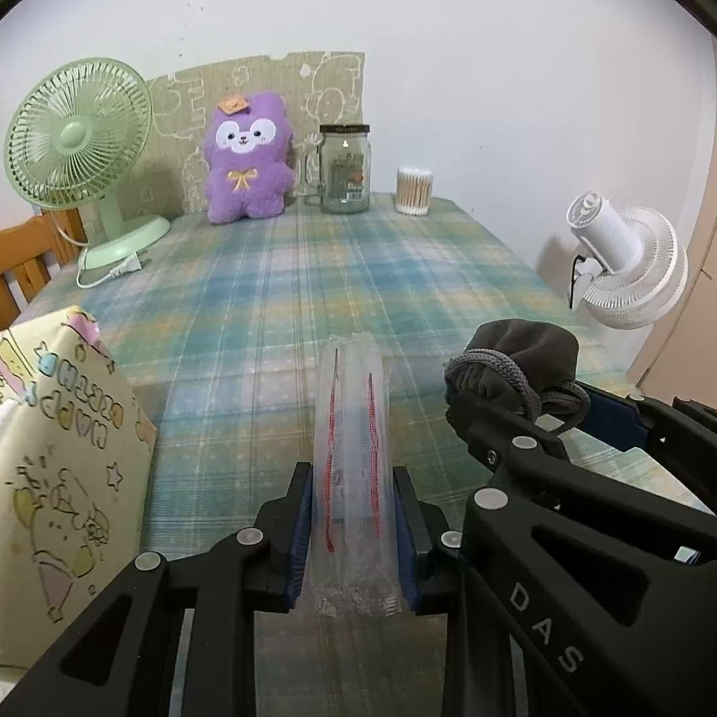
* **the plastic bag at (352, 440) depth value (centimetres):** 11
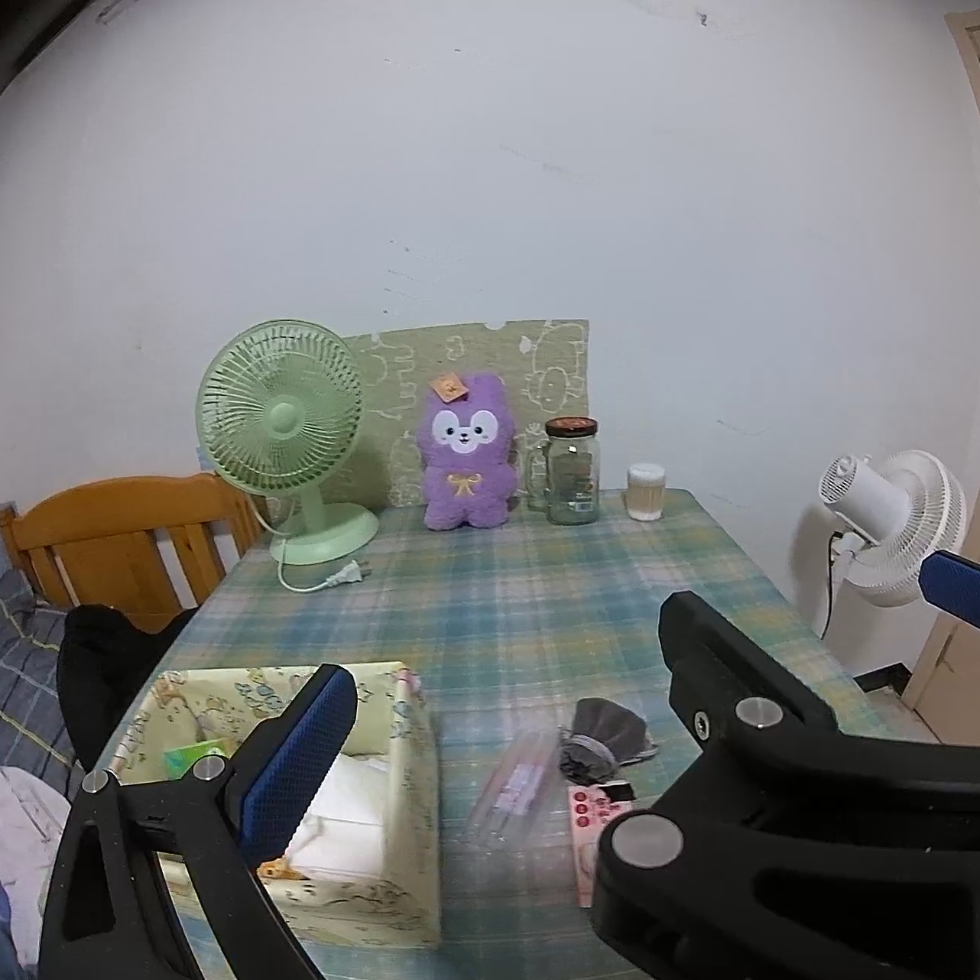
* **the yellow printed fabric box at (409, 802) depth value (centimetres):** 19
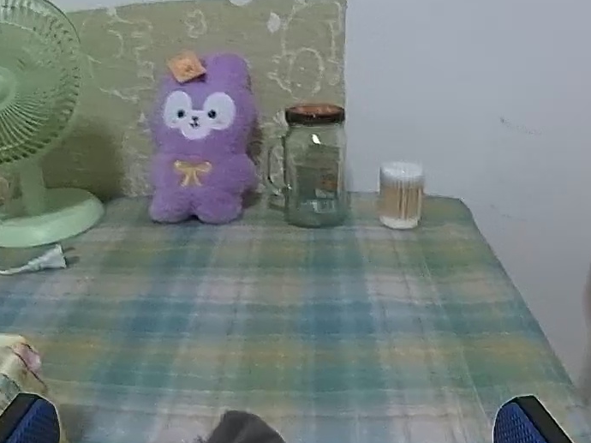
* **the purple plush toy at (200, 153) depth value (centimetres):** 64
